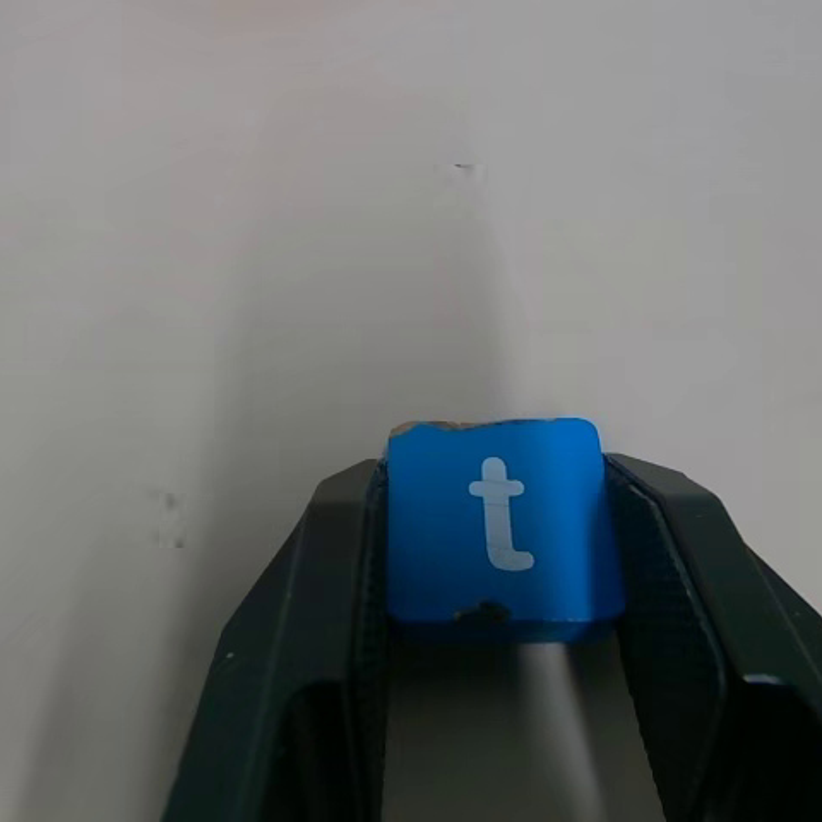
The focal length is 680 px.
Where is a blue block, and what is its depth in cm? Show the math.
Position in the image: (499, 521)
Opposite edges: (506, 422), (506, 639)
Span in the image = 639 - 422 = 217 px
True span ≈ 2.9 cm
Depth = focal length × true span / span in the image = 680 × 2.9 / 217 = 9.1 cm
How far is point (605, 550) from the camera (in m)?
0.086
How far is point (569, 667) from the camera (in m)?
0.094
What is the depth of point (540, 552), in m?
0.085
